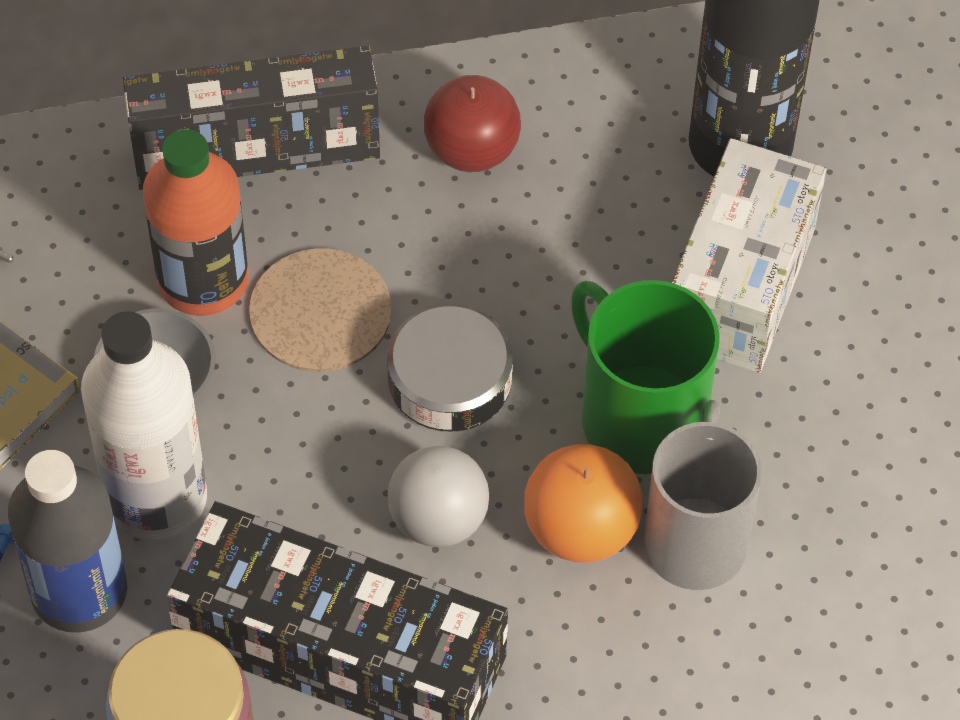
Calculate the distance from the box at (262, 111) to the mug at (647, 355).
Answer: about 0.32 meters
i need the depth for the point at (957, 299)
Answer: about 2.04 meters
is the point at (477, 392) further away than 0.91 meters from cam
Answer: yes
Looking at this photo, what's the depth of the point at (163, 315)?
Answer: about 2.00 meters
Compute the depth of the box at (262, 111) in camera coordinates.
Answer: about 2.02 meters
